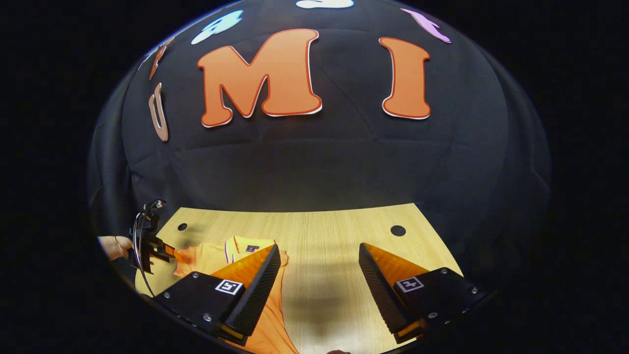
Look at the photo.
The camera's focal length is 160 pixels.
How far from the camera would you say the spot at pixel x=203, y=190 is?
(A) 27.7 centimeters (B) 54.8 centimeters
(B) 54.8 centimeters
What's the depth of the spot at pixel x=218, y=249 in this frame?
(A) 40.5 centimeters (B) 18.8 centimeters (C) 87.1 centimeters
(A) 40.5 centimeters
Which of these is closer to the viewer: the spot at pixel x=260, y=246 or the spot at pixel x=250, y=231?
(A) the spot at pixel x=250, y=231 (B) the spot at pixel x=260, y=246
(B) the spot at pixel x=260, y=246
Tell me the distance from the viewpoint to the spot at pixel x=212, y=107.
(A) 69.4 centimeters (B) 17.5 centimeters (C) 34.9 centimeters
(C) 34.9 centimeters
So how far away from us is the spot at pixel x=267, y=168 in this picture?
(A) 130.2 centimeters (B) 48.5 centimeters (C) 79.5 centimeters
(B) 48.5 centimeters
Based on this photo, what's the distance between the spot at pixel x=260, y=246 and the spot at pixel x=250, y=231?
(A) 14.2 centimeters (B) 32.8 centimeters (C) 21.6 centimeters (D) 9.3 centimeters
(D) 9.3 centimeters
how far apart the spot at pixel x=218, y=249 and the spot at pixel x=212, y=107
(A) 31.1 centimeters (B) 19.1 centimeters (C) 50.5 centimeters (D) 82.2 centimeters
(C) 50.5 centimeters
